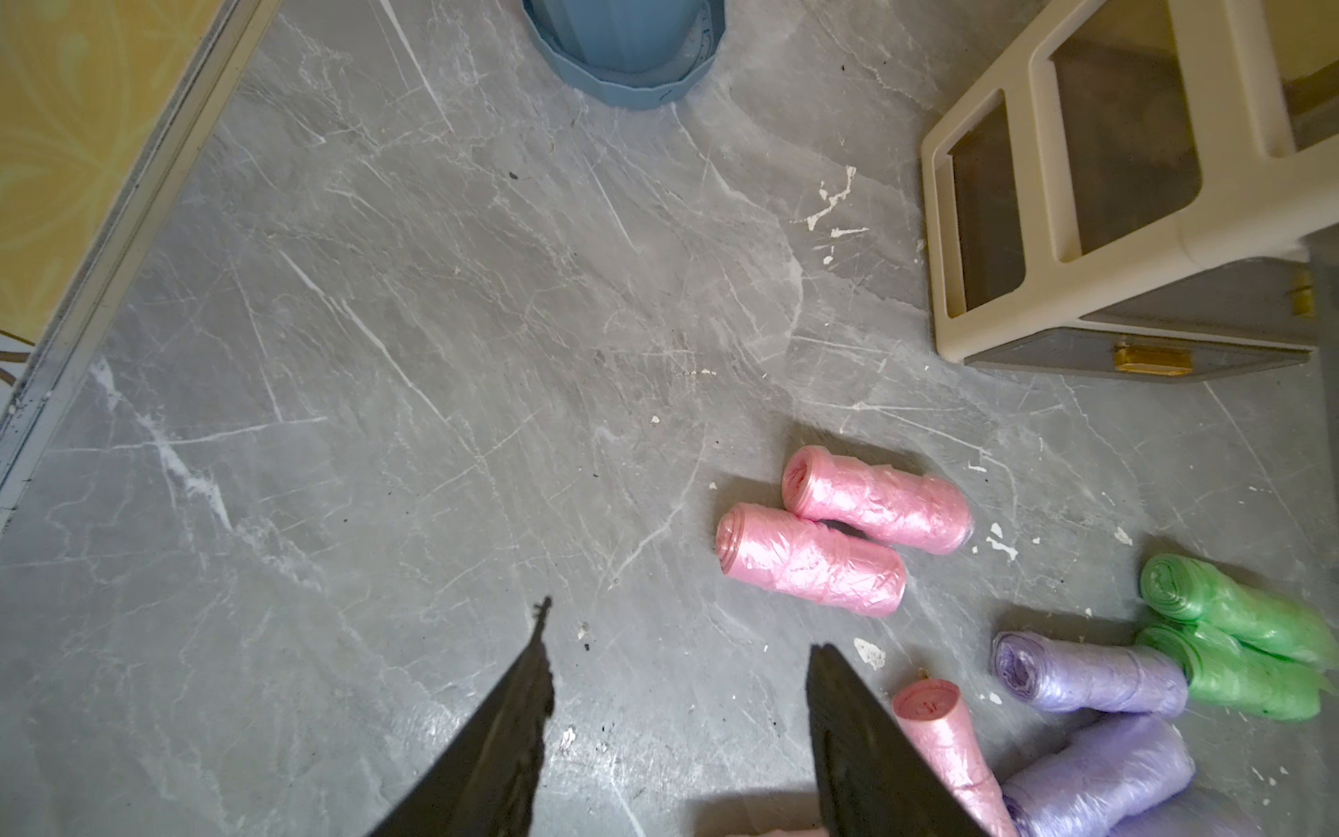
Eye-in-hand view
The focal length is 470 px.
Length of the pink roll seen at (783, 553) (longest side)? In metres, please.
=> around 0.104 m
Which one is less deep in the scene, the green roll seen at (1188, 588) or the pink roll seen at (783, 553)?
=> the pink roll
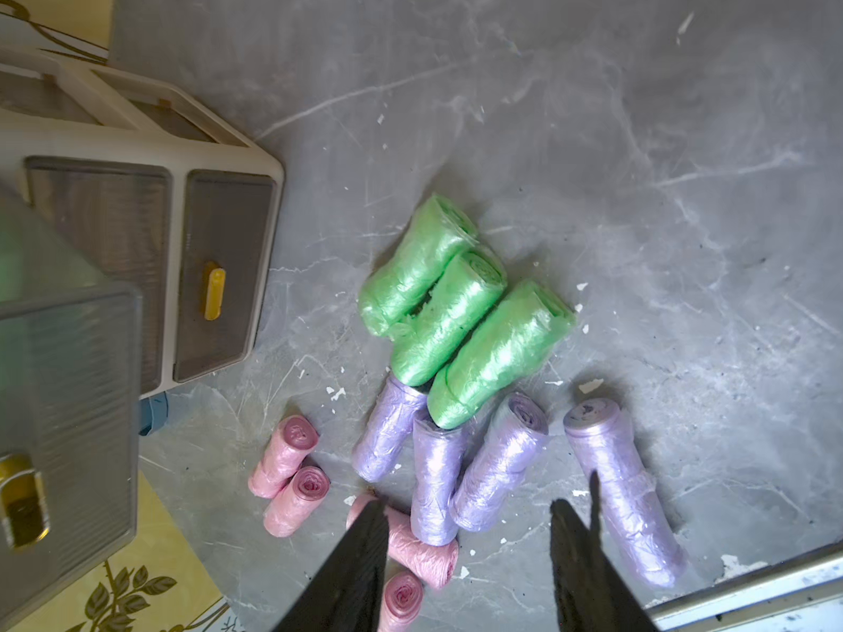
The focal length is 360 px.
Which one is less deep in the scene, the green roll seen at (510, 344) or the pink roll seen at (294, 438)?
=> the green roll
